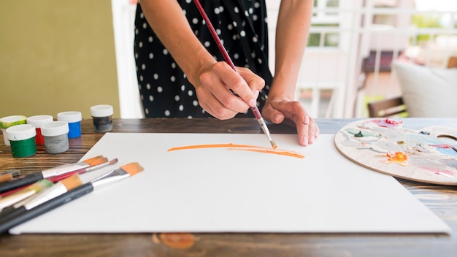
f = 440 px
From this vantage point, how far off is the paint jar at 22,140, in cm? 56.3 centimetres
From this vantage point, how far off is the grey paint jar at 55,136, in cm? 57.8 centimetres
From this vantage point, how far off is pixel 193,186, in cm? 48.7 centimetres
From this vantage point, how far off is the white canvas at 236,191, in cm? 47.8 centimetres
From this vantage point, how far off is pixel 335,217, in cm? 43.3 centimetres
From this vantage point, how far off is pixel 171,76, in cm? 80.9 centimetres
